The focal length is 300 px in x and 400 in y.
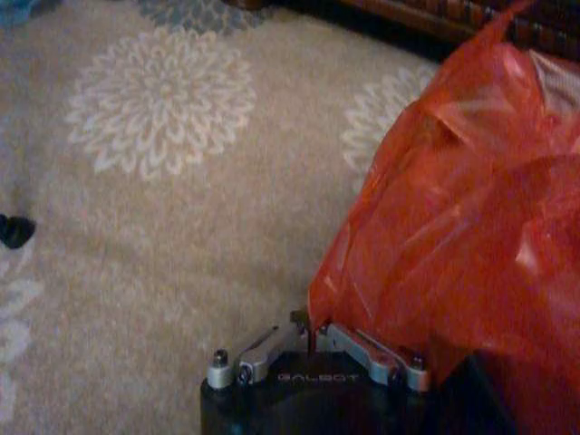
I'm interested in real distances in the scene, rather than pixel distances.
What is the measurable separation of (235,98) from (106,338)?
0.365m

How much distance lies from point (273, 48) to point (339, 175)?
294 mm

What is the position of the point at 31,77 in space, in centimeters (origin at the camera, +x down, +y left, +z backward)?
(-19.1, 47.0, -52.4)

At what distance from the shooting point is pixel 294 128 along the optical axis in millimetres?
533

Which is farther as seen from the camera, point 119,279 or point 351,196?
point 351,196

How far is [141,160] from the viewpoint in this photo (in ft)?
1.523

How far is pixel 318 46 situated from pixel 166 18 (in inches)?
13.47

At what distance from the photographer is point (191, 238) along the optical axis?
412 mm

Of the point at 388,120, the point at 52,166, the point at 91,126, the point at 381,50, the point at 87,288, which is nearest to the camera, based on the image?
the point at 87,288

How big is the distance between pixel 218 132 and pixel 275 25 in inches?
11.77

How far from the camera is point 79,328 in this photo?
342 millimetres

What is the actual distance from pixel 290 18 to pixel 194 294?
0.555 metres

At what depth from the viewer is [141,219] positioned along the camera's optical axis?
0.417m

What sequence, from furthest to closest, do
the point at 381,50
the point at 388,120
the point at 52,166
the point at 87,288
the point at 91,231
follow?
the point at 381,50 → the point at 388,120 → the point at 52,166 → the point at 91,231 → the point at 87,288

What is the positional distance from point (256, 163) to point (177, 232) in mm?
151

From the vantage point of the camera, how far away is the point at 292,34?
672 mm

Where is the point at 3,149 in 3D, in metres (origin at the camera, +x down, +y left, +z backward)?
(-0.080, 0.442, -0.445)

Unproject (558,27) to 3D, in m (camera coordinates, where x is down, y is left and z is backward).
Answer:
(-0.246, -0.450, -0.504)

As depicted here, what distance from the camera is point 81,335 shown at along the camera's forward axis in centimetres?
33.9

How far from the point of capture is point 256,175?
47.6 centimetres

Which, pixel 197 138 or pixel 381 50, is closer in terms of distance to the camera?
pixel 197 138

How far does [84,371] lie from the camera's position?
32.3 centimetres

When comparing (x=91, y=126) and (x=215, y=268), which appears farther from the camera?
(x=91, y=126)
